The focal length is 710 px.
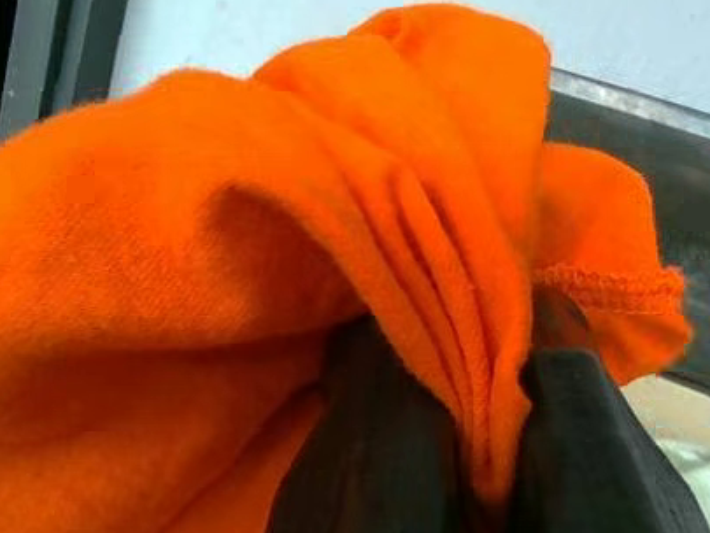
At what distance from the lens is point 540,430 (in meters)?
0.060

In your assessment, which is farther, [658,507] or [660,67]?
[660,67]

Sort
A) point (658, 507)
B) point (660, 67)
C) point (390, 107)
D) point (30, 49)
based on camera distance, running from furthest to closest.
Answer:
point (30, 49) → point (660, 67) → point (390, 107) → point (658, 507)

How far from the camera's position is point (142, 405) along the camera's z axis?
8.3cm

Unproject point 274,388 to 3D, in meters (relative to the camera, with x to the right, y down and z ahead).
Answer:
(-0.009, 0.014, 0.086)

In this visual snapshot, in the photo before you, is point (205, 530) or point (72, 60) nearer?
point (205, 530)

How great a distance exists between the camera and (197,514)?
8.7 centimetres

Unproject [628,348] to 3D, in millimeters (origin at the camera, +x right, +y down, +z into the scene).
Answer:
(40, 12, 101)

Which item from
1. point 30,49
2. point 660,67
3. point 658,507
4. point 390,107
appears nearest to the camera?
point 658,507

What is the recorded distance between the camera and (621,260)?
10.1 centimetres

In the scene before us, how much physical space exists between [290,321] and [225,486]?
0.99 inches

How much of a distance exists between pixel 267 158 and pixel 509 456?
0.035 meters

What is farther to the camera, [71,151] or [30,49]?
[30,49]

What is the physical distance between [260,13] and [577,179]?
2.307 ft

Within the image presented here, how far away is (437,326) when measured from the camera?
0.065 m

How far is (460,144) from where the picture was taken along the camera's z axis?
0.243 feet

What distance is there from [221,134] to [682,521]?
0.175 ft

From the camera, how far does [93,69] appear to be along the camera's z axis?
0.792 m

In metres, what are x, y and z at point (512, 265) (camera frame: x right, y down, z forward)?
(0.015, 0.000, 0.066)

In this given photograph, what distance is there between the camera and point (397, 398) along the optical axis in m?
0.062

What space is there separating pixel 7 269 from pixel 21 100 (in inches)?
31.89

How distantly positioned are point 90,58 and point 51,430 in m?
0.784

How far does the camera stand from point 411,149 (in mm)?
73
